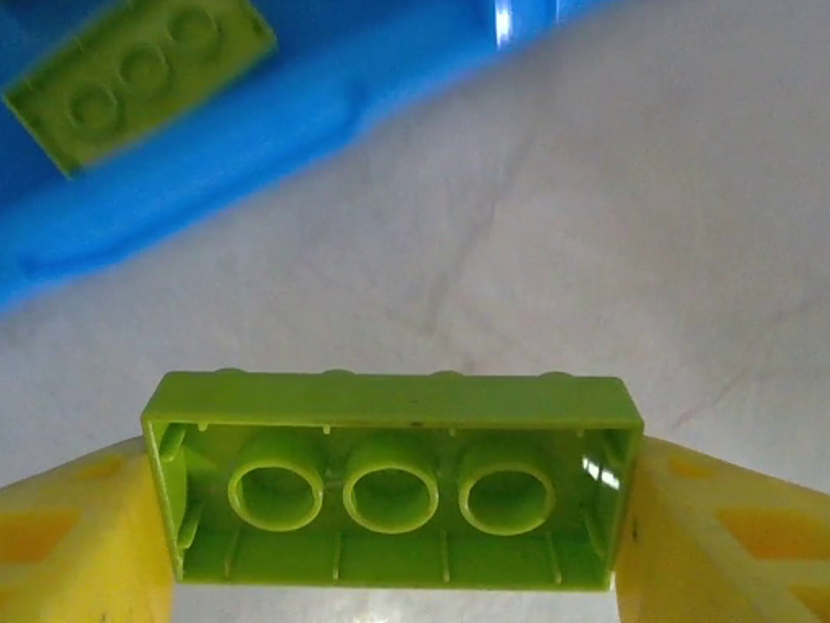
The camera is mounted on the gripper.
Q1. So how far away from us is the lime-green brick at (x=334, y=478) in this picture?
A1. Approximately 89 millimetres.

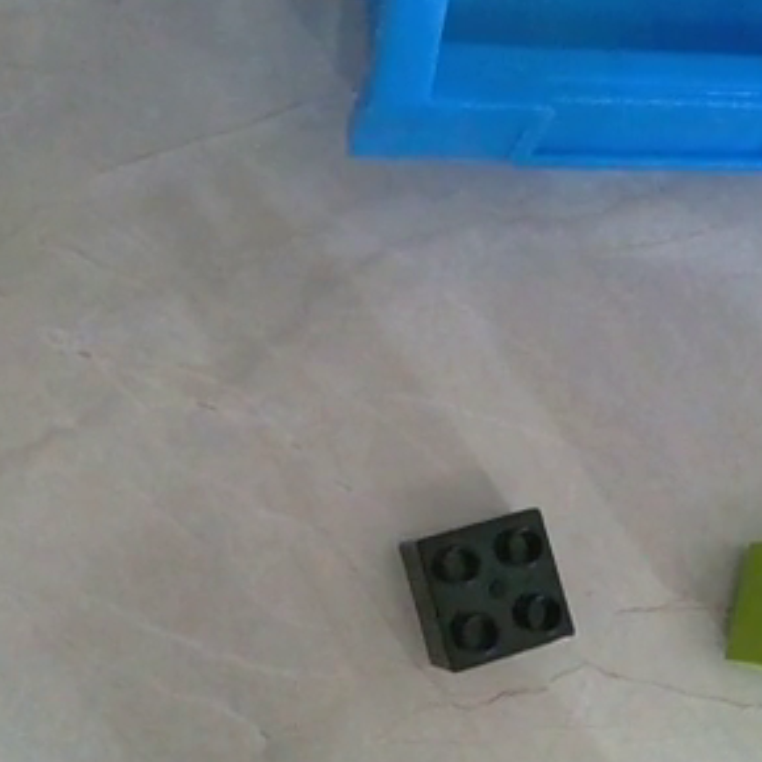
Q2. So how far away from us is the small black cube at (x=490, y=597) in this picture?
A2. Approximately 241 millimetres.

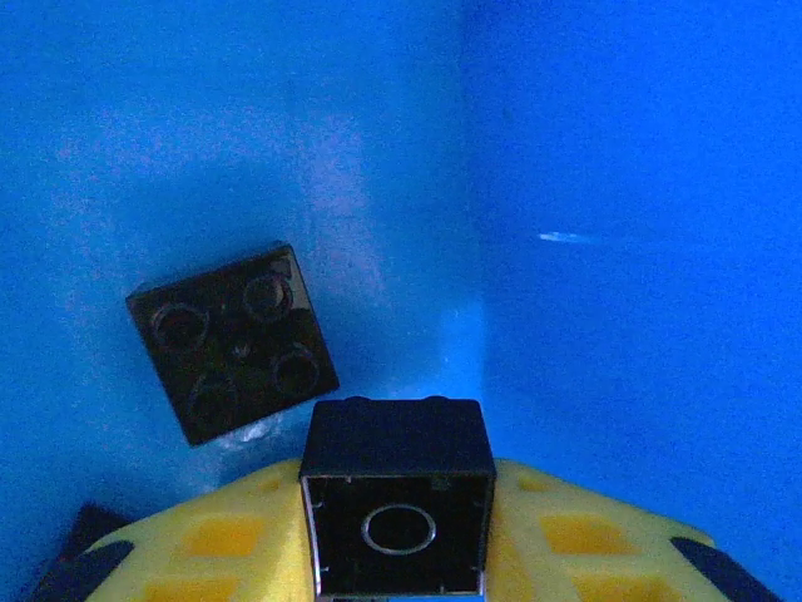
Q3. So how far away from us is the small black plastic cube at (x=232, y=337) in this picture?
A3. Approximately 95 millimetres.

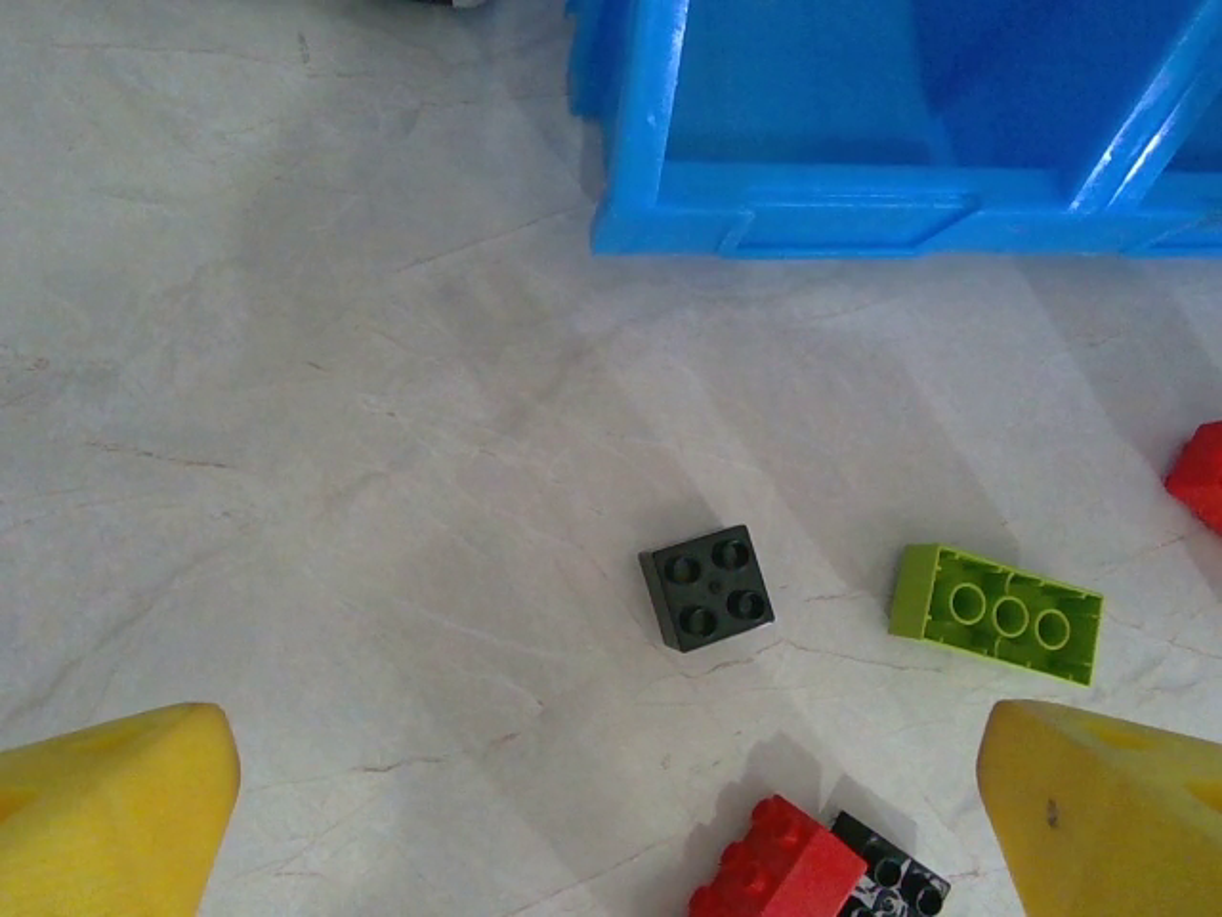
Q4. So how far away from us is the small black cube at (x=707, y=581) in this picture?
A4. Approximately 227 millimetres.

